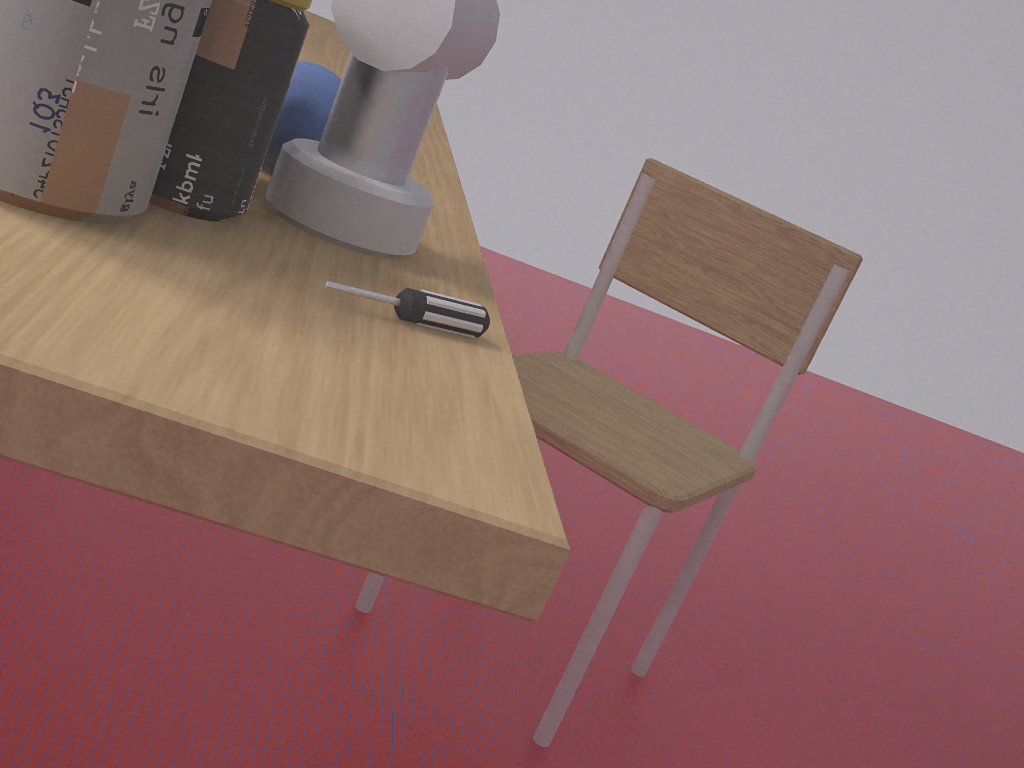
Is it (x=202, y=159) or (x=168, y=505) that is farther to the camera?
(x=202, y=159)

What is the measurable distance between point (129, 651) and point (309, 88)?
117.9cm

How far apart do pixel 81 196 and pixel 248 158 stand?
0.310 feet

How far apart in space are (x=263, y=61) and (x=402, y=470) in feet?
0.758

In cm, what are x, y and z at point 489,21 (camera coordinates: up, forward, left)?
(18.4, 58.6, 1.1)

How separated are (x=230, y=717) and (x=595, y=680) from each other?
0.717m

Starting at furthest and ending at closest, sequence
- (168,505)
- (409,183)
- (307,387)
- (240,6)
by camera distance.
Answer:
(409,183) > (240,6) > (307,387) > (168,505)

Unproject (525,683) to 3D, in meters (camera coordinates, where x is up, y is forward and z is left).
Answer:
(-0.503, 1.939, -0.023)

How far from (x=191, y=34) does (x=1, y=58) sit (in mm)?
69

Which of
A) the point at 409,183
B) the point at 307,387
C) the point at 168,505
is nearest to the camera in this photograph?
the point at 168,505

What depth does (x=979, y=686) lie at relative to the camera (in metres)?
2.729

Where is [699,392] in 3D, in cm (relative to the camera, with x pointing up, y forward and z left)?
(-3.2, 432.1, -70.2)

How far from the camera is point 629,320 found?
16.500ft

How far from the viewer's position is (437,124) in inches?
48.71

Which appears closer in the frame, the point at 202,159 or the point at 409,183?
the point at 202,159

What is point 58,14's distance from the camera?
0.408 meters

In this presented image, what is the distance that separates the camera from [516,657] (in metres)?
2.006

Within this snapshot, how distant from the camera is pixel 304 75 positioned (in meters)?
0.646

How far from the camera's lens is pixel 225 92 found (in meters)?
0.493

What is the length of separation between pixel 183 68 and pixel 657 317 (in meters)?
4.961

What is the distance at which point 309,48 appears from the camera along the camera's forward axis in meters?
1.452

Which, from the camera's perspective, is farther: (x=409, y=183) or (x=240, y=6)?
(x=409, y=183)

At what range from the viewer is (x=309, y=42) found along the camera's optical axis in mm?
1527
